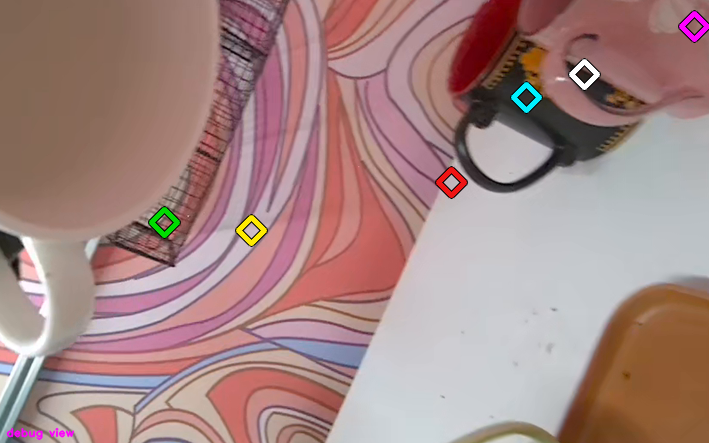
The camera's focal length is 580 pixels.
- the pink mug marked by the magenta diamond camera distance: 354 mm.
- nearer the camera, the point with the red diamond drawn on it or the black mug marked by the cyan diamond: The black mug marked by the cyan diamond.
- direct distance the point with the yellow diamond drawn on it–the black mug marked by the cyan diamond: 408 mm.
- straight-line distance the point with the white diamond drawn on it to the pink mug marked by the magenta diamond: 63 mm.
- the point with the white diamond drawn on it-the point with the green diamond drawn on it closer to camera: The point with the white diamond drawn on it.
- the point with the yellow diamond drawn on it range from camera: 753 mm.
